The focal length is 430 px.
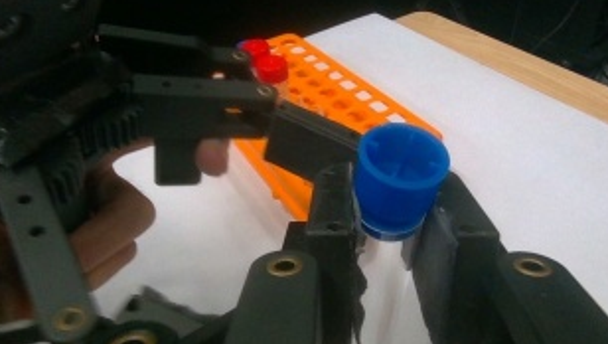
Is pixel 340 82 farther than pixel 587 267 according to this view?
Yes

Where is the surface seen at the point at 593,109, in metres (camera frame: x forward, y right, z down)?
(0.430, 0.307, -0.066)

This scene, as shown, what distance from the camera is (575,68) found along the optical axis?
1477 mm

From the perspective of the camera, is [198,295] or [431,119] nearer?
[198,295]

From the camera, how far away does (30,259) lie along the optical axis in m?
0.100

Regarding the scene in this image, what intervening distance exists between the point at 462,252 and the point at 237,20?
1200 millimetres

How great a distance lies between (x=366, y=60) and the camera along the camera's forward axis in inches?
20.31

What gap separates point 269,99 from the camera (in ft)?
0.519

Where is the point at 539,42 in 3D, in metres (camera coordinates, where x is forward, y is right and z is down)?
(1.428, 0.822, -0.451)

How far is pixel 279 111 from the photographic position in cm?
15.2

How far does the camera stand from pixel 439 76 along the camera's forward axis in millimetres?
474

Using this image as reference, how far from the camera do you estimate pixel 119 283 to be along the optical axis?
313mm

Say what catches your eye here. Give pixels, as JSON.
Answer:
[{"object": "blue cap", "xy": [401, 176]}]

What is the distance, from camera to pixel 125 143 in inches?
5.77

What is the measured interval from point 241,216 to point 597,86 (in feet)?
1.381

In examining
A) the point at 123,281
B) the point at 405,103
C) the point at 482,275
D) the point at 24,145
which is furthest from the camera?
the point at 405,103

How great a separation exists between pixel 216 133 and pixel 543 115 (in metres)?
0.366

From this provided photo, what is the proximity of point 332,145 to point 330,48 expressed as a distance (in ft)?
1.388
